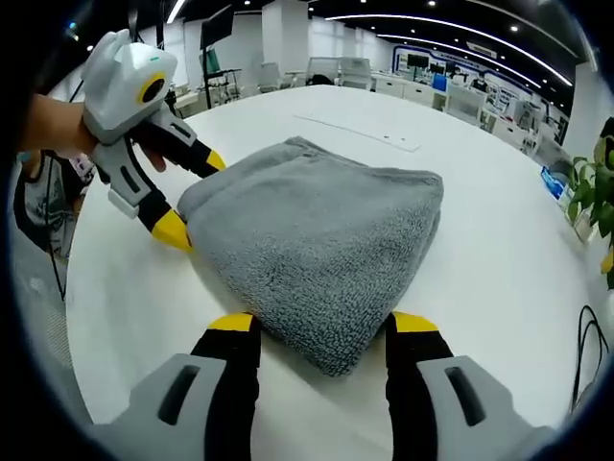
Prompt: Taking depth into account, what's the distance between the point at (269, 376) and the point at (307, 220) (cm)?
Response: 10.3

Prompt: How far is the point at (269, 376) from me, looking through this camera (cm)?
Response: 9.3

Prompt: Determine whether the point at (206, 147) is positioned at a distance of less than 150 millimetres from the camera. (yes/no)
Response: no

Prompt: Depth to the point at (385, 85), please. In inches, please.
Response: 80.5

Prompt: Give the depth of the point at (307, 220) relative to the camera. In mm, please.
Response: 131

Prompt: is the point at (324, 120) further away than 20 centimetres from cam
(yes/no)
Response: yes

